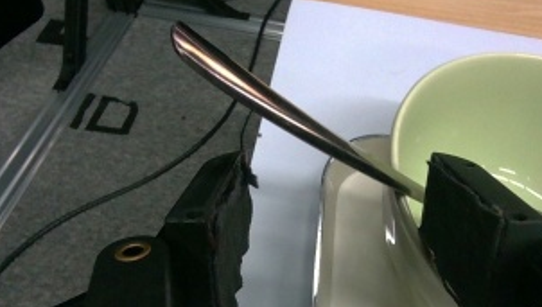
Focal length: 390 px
Input: please estimate depth for pixel (83,248)
Answer in centimeters.
Output: 78.4
Input: What is the depth value of pixel (8,306), in centimeters?
Output: 72.1
Input: For this image, determine the depth of pixel (142,94). Answer in centimeters.
Output: 101.1
